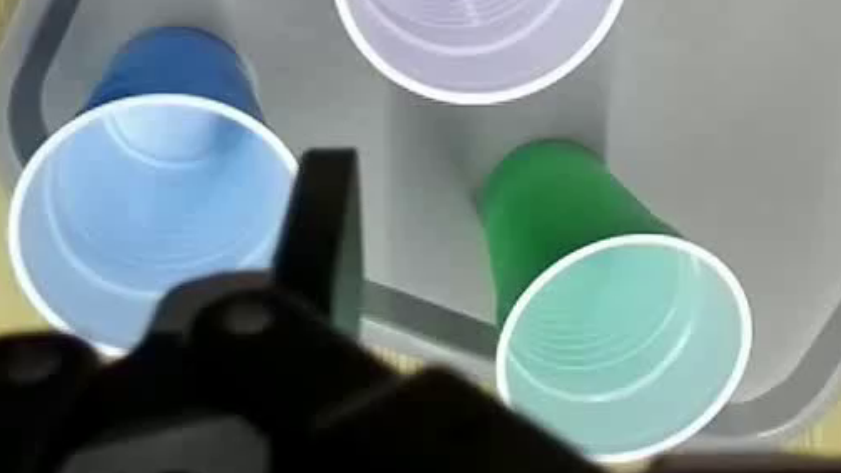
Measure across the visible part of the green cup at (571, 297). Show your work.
Physical size ≈ 11.8 cm
Edge pixels: (483, 223), (713, 417)
Size in the image = √((713 - 483)² + (417 - 223)²) = 301 px
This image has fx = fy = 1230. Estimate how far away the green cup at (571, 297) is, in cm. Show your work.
Distance = focal length · physical size / size in the image = 1230 · 11.8 / 301 = 48.2 cm
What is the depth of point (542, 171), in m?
0.502
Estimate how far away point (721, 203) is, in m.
0.555
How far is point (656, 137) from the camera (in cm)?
53.7
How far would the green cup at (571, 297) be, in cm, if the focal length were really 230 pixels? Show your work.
Distance = focal length · physical size / size in the image = 230 · 11.8 / 301 = 9.0 cm
